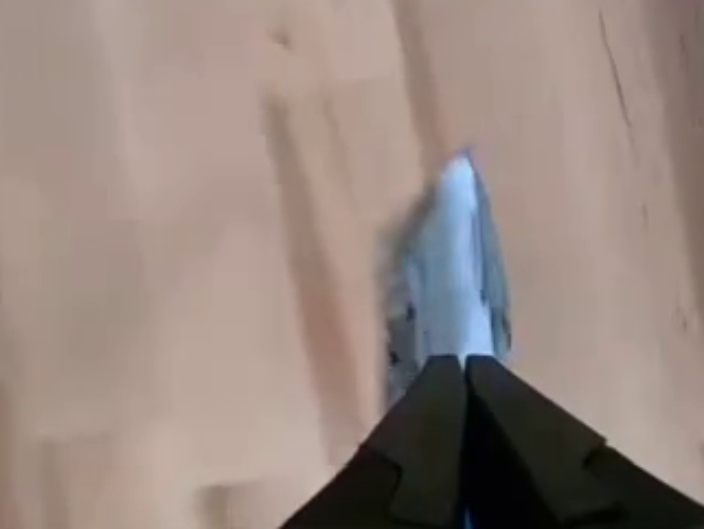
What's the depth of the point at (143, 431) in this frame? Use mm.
About 219 mm.
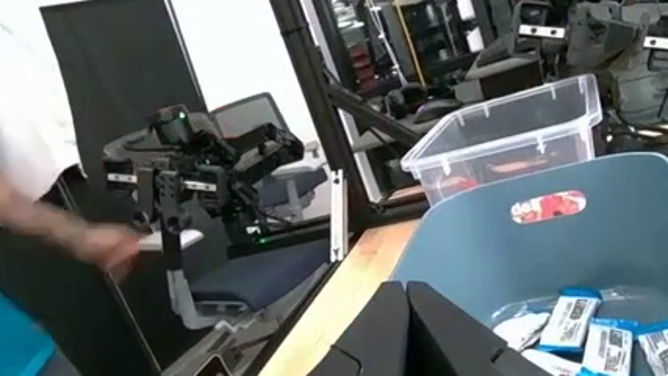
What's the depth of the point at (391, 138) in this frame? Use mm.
About 839 mm.
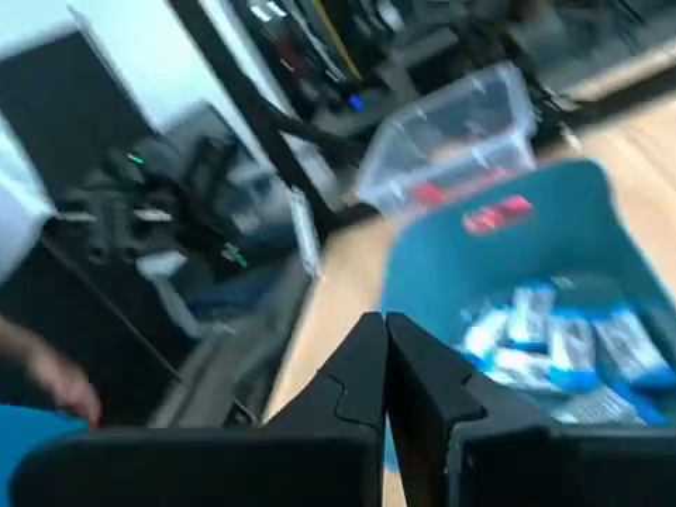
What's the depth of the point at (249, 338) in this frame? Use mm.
About 2460 mm.
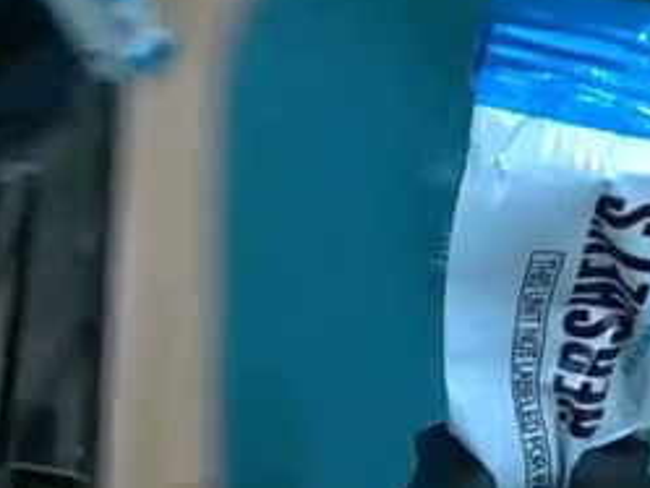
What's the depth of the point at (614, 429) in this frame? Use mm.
About 91 mm.
